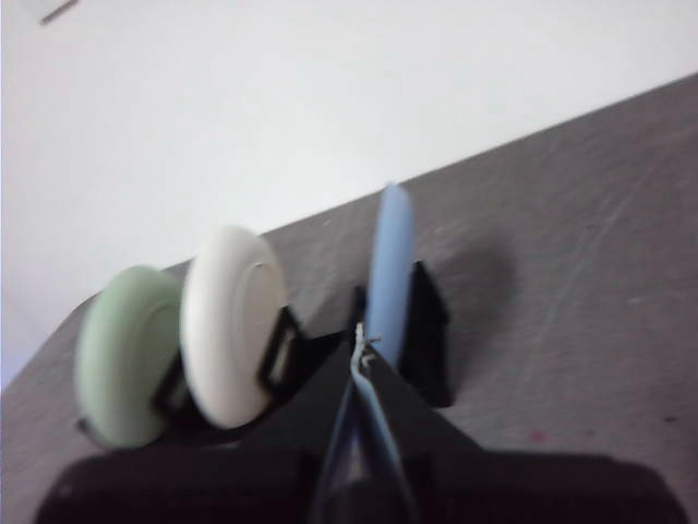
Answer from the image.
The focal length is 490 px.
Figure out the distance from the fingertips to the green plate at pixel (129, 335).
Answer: 421 mm
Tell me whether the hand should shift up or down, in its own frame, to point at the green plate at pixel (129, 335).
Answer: down
